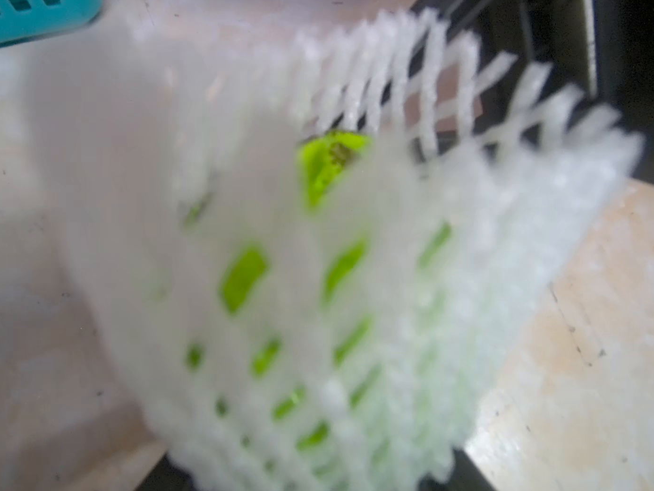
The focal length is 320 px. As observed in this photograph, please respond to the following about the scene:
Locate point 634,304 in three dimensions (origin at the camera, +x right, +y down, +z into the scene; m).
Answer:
(0.137, 0.024, 0.150)

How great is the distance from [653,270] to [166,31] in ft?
0.850

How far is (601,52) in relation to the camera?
0.075 m

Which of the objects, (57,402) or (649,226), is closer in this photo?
(57,402)

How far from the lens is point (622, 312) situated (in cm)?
14.7

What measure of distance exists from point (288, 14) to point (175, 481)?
0.645 ft

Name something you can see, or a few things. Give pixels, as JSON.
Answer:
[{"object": "white foam net", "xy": [345, 293]}]

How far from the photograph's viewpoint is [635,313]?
0.485 feet

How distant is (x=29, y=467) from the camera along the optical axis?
0.085 meters

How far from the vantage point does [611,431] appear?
0.413ft

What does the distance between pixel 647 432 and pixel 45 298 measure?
219 millimetres

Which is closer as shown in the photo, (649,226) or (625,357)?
(625,357)

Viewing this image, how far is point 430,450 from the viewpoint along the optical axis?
0.210ft

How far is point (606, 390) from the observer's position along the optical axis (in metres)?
0.131

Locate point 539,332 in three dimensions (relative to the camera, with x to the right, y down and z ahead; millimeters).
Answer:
(85, 32, 134)

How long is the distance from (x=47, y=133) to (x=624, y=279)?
0.838 ft

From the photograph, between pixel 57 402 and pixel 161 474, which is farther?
pixel 57 402

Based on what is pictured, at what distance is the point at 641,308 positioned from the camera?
0.491ft
